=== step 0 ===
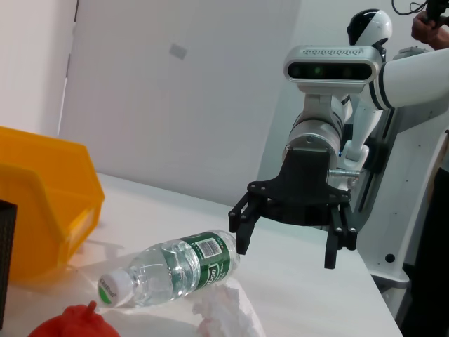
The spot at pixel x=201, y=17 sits 775 millimetres from the camera.
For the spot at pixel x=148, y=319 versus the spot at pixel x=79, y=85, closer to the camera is the spot at pixel x=148, y=319.
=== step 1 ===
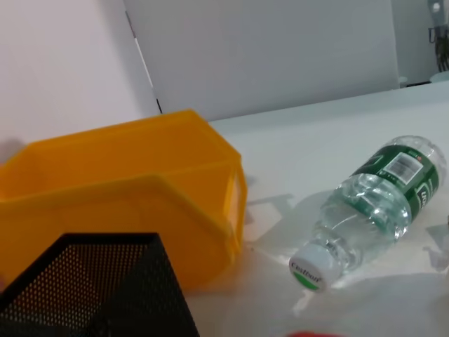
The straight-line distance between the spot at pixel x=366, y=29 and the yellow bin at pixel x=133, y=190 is 495 millimetres.
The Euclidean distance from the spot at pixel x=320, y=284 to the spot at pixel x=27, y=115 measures 345 millimetres.
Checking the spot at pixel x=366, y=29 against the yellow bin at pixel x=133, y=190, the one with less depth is the yellow bin at pixel x=133, y=190.
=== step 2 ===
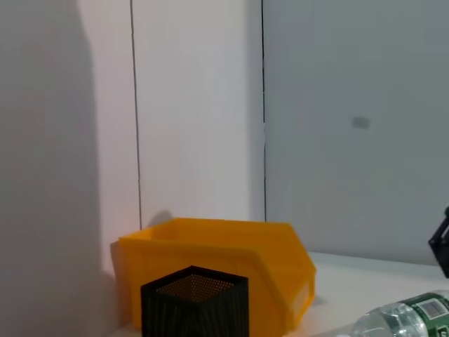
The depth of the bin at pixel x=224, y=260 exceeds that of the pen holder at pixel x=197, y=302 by 129 millimetres.
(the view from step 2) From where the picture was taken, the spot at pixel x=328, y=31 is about 842 millimetres away.
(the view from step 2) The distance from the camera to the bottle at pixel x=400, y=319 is 436 millimetres.
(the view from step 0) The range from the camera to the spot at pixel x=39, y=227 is 400 millimetres.
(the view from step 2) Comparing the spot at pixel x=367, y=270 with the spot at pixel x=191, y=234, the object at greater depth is the spot at pixel x=367, y=270.
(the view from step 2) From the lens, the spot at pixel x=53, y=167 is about 464 millimetres away.
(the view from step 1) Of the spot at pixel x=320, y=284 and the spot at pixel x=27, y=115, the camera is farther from the spot at pixel x=27, y=115.
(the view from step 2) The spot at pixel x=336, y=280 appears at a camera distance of 712 millimetres.
